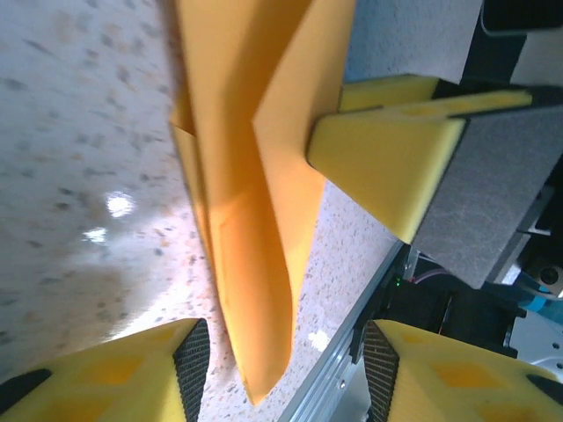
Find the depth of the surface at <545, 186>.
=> 10.5 centimetres
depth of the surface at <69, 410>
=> 5.6 centimetres
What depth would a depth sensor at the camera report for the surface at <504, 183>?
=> 9.2 centimetres
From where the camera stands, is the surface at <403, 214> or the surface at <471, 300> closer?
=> the surface at <403, 214>
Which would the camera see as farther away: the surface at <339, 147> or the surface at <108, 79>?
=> the surface at <339, 147>
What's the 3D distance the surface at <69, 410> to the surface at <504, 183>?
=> 11.0 centimetres
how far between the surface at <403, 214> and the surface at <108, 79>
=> 7.7 centimetres
